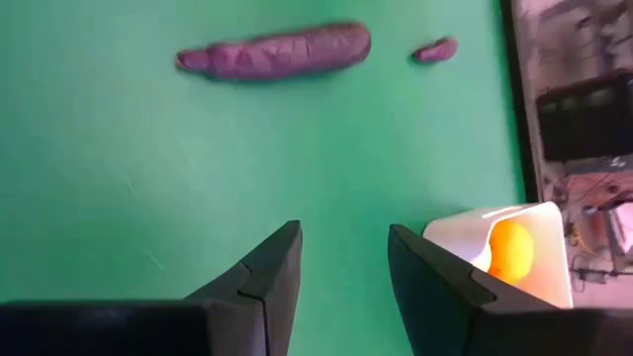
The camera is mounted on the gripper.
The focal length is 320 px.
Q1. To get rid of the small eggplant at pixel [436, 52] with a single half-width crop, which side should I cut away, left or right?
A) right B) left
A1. A)

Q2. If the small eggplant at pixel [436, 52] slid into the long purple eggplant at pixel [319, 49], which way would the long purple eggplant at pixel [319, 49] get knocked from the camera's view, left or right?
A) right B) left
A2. B)

